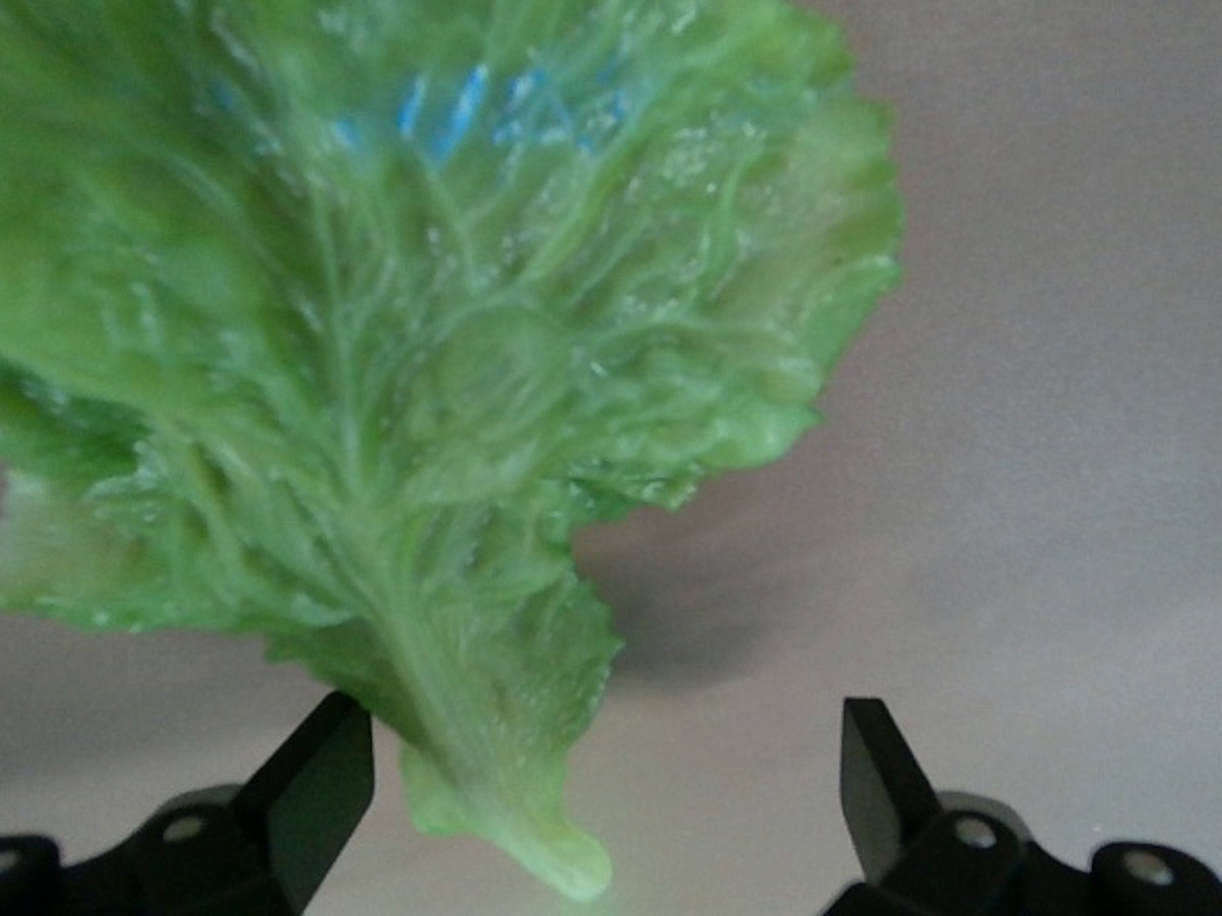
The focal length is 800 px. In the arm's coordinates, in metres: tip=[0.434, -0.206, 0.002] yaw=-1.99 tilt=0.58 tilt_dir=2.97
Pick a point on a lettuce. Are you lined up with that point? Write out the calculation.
Lettuce: at (424, 245)
Where the gripper would land: (609, 682)
Error right in the image ≈ -0.016 m
Error up in the image ≈ 0.114 m
Image right, in the arm's axes = (cos(yaw), sin(yaw)) = (cos(-1.99), sin(-1.99)) = (-0.407, -0.913)
Image up, in the arm's axes = (-sin(yaw), cos(yaw)) = (0.913, -0.407)
Move = error right × image right + error up × image up = -0.016 × (-0.407, -0.913) + 0.114 × (0.913, -0.407) = (0.111, -0.032) m
Goal = tip + move = (0.434, -0.206) + (0.111, -0.032) = (0.545, -0.238) m
Length of the move = √(0.111² + (-0.032)²) = 0.116 m
Lined up (within 0.02 m)? 0.116 ≥ 0.02, so no
